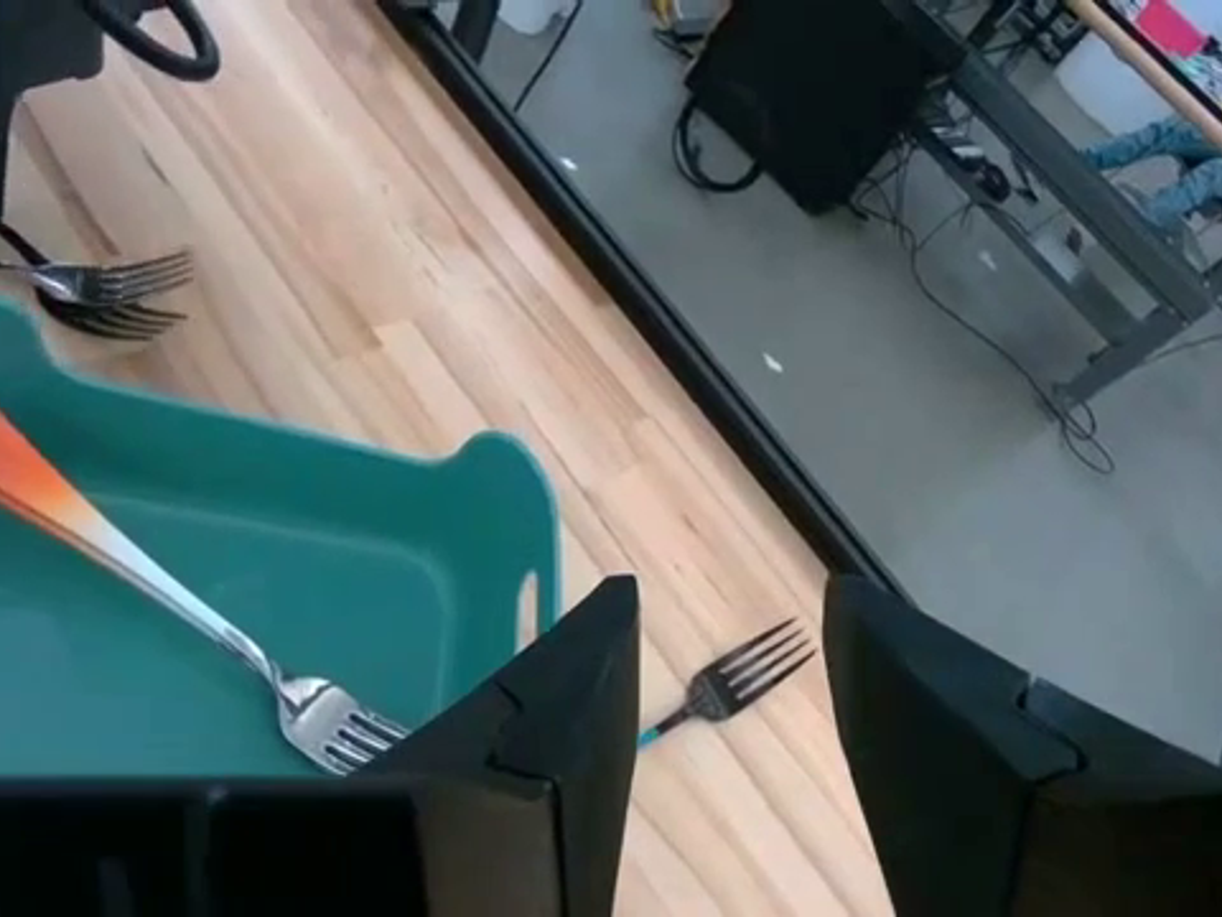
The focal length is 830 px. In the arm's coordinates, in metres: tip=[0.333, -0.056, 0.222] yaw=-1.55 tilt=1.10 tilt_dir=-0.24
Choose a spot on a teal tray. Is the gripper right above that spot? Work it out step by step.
Teal tray: at (362, 551)
Going straight down, the gripper lands at: (384, 910)
Offset right in the image ≈ -0.035 m
Offset up in the image ≈ 0.129 m
Image right, in the arm's axes = (cos(yaw), sin(yaw)) = (cos(-1.55), sin(-1.55)) = (0.021, -1.000)
Image up, in the arm's axes = (-sin(yaw), cos(yaw)) = (1.000, 0.021)
Move = offset right × image right + offset up × image up = -0.035 × (0.021, -1.000) + 0.129 × (1.000, 0.021) = (0.128, 0.038) m
Goal = tip + move = (0.333, -0.056) + (0.128, 0.038) = (0.461, -0.018) m
Length of the move = √(0.128² + 0.038²) = 0.134 m
Lined up (within 0.02 m)? 0.134 ≥ 0.02, so no
